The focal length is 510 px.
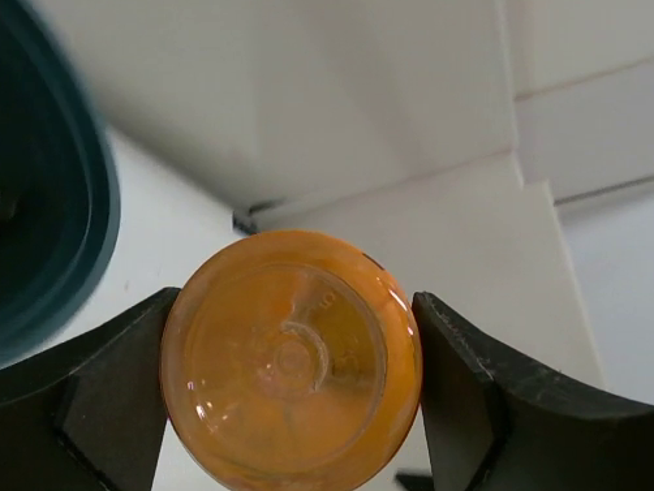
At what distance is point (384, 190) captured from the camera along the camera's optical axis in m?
1.028

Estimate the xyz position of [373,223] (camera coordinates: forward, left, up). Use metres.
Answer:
(1.036, -0.093, 0.045)

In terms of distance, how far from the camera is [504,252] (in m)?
0.922

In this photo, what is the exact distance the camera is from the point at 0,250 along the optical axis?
0.307m

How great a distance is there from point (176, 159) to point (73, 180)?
52.5cm

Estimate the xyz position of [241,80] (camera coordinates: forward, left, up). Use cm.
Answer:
(66.3, 11.1, 21.6)

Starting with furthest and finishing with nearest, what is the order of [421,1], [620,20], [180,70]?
[620,20] > [180,70] > [421,1]

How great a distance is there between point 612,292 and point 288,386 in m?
1.458

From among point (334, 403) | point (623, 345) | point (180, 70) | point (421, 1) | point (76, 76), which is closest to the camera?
point (334, 403)

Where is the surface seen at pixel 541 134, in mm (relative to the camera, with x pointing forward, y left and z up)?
(973, -406, 210)

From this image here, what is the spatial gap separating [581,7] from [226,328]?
2.508 ft

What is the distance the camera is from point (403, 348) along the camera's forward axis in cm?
10.3

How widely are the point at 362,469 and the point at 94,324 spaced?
573 millimetres

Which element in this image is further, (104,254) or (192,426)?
(104,254)

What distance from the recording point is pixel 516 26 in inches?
27.74

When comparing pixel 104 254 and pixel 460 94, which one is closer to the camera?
pixel 104 254

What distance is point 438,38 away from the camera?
63.9 cm

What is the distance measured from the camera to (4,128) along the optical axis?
1.020ft

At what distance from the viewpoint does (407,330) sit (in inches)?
4.17

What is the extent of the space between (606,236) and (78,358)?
4.950ft

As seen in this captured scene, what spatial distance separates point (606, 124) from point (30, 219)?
98.6 centimetres

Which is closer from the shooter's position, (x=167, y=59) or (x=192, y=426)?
(x=192, y=426)

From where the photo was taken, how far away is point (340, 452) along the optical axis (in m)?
0.099
